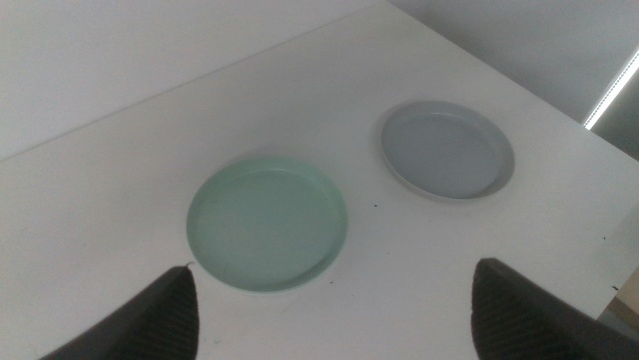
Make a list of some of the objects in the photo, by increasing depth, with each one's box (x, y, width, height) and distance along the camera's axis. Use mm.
1. green plate: [187, 157, 160, 135], 557 mm
2. gray plate: [381, 101, 133, 98], 651 mm

